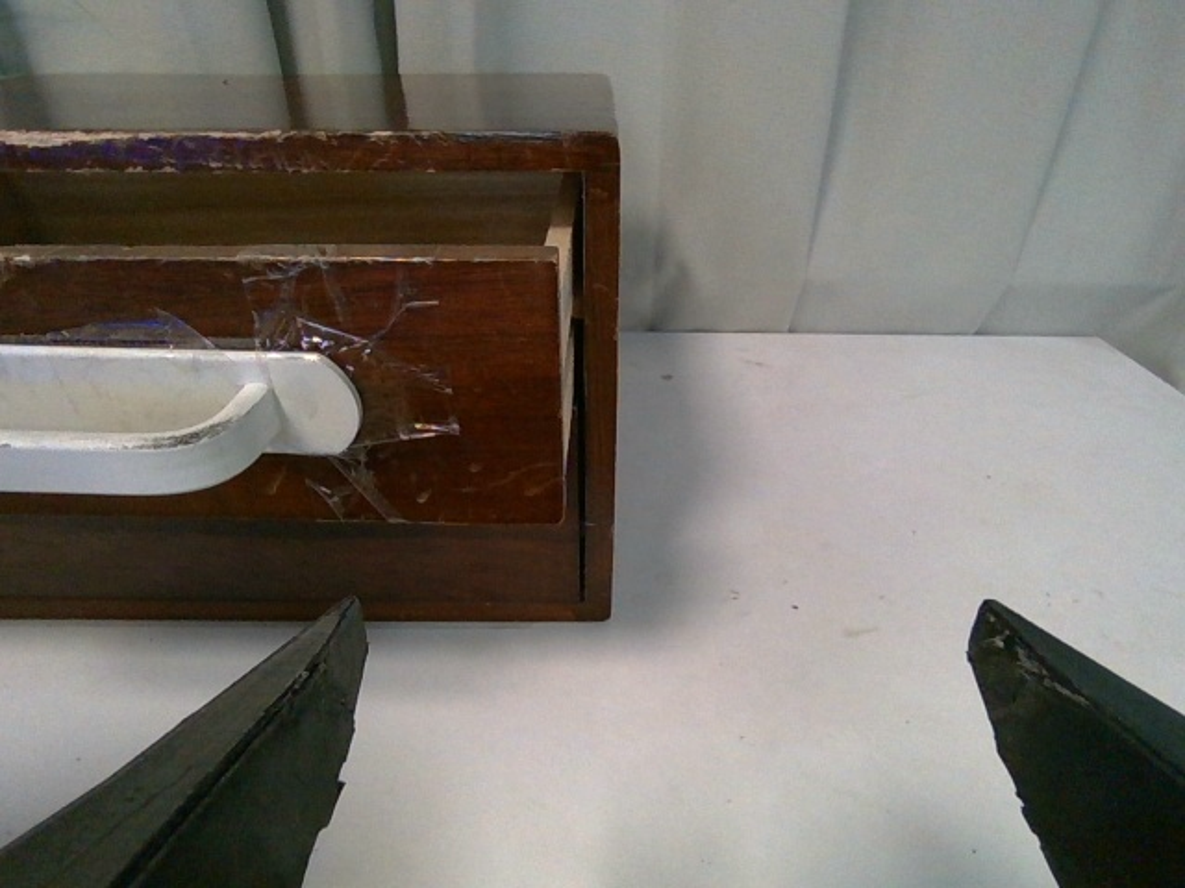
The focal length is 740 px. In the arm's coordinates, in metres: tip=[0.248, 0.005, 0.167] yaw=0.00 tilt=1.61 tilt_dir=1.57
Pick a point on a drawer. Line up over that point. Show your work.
Drawer: pixel (426, 278)
Going straight down, the gripper lands: below the image
Offset right in the image ≈ -0.047 m
Offset up in the image ≈ 0.096 m
Image right, in the arm's axes = (cos(yaw), sin(yaw)) = (cos(0.00), sin(0.00)) = (1.000, 0.000)
Image up, in the arm's axes = (-sin(yaw), cos(yaw)) = (0.000, 1.000)
Move = offset right × image right + offset up × image up = -0.047 × (1.000, 0.000) + 0.096 × (0.000, 1.000) = (-0.047, 0.096) m
Target = tip + move = (0.248, 0.005) + (-0.047, 0.096) = (0.201, 0.101) m
Length of the move = √((-0.047)² + 0.096²) = 0.107 m
Lined up before the move (within 0.02 m)? 0.107 ≥ 0.02, so no
